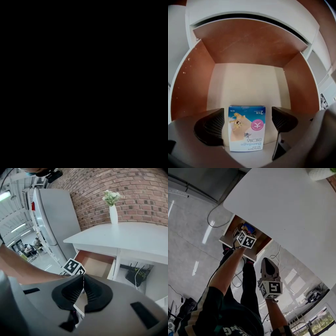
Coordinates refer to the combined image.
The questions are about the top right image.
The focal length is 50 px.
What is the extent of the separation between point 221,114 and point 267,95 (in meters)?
0.130

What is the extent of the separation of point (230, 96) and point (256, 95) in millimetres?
74

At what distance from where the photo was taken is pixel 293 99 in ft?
0.451

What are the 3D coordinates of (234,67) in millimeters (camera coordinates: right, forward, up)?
(-60, 156, 56)

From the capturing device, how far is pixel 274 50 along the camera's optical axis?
115mm

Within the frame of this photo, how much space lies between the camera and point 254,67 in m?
0.170

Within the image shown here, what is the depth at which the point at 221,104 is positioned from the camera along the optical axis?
12.0cm

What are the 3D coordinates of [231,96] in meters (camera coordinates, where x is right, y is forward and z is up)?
(-0.058, 0.130, -0.035)

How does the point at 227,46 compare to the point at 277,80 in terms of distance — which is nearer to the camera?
the point at 227,46

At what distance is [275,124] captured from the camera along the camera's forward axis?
3.21 inches

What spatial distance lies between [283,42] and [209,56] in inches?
8.31

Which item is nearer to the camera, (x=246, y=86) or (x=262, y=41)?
(x=262, y=41)

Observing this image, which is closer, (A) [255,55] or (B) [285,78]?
(A) [255,55]

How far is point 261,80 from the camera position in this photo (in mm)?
158

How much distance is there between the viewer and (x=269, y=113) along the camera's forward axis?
0.429 feet

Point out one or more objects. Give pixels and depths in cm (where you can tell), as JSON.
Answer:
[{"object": "pale drawer floor", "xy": [247, 81], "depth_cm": 14.9}, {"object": "bandage box", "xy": [246, 128]}]

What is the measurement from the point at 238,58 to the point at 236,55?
0.043 feet

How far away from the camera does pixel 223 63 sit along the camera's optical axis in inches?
6.07
